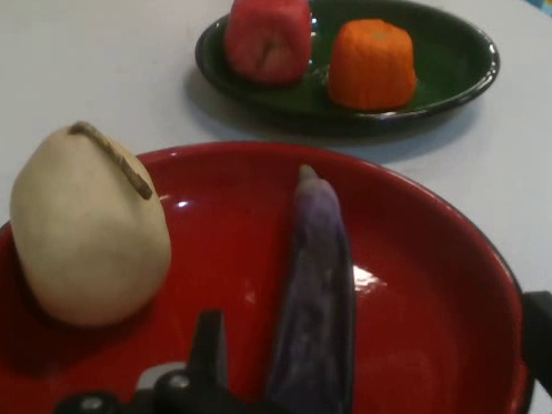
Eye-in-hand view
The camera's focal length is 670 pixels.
Input: Distance between the point at (x=509, y=86) and the point at (x=127, y=250) please
Give it in cm. A rough figure will do.
Output: 36 centimeters
Input: From this vantage point, how far off is the point at (x=468, y=362)? Give it in cm. A rough figure will do.
Output: 29 centimeters
Input: How far back from the lens is the point at (x=280, y=339)? Give it in cm. A rough figure will do.
Output: 26 centimeters
Input: How far from the point at (x=280, y=339) is the point at (x=449, y=223)? Give it in cm. A rough figure will do.
Output: 11 centimeters
